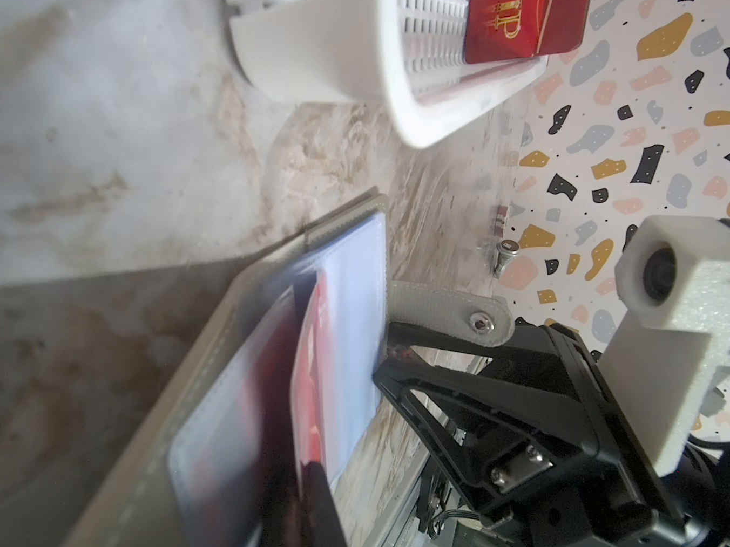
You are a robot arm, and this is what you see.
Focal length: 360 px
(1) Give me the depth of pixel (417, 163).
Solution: 19.5 centimeters
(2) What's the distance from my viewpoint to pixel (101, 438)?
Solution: 6.0 centimeters
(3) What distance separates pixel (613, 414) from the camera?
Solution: 17.6 centimeters
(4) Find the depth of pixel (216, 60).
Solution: 7.0 centimeters
